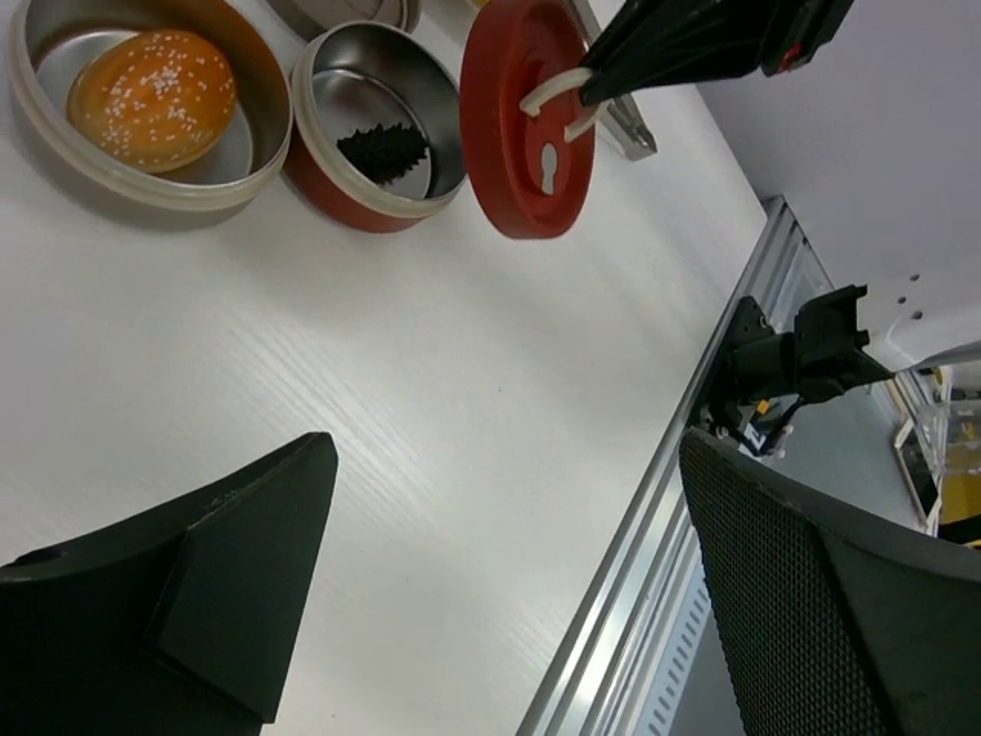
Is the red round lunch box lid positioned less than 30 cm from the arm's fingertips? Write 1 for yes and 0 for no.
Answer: 1
